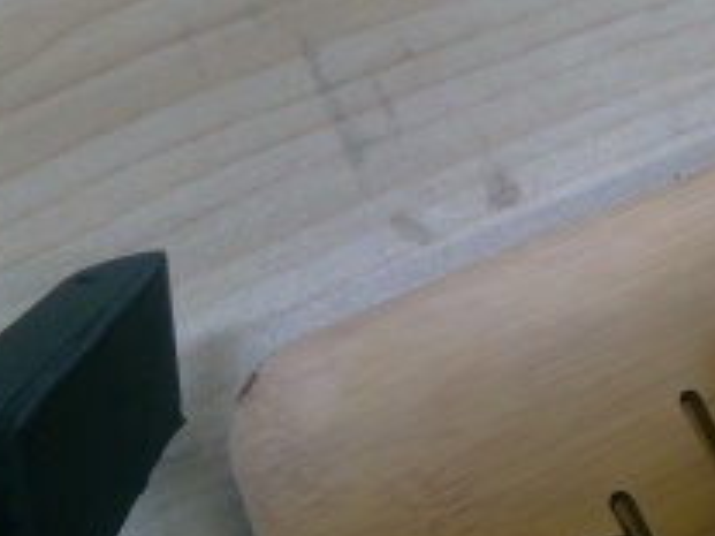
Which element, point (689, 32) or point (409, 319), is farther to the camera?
point (689, 32)

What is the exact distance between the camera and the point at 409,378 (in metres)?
0.102

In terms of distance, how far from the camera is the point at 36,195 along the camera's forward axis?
0.407ft

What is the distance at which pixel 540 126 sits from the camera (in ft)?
0.417

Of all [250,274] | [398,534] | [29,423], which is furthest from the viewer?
[250,274]

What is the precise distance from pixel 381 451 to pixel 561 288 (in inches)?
1.37

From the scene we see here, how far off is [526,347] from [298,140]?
52 mm

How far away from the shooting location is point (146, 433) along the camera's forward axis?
0.086 m

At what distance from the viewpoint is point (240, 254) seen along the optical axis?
0.395ft

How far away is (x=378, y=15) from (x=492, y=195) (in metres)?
0.040

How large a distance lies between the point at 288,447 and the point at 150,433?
0.019m

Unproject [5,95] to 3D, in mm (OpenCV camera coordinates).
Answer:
(-60, -29, 130)

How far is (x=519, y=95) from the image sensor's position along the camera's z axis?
129 mm

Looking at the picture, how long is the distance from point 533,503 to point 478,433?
0.011 metres

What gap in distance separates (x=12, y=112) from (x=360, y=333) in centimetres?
7.3

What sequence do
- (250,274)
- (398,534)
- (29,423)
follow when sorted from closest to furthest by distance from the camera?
(29,423) < (398,534) < (250,274)

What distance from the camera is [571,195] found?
123mm

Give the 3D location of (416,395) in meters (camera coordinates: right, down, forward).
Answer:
(0.008, 0.017, 0.101)

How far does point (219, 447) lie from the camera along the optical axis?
0.111 m

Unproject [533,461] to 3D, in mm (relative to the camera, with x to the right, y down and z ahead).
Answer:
(23, 25, 98)

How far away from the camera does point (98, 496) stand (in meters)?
0.075

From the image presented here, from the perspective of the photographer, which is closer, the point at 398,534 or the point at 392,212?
the point at 398,534
